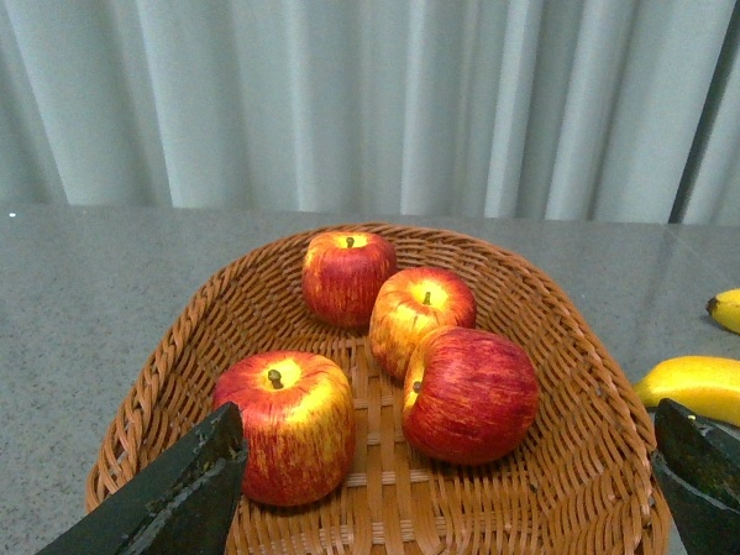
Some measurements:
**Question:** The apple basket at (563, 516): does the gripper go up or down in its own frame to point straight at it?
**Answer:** down

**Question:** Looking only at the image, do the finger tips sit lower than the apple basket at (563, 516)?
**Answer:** no

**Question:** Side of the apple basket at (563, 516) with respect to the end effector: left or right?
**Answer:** right

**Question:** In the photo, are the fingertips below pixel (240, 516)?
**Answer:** no

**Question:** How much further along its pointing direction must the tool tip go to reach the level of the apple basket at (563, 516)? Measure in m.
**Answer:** 0.068

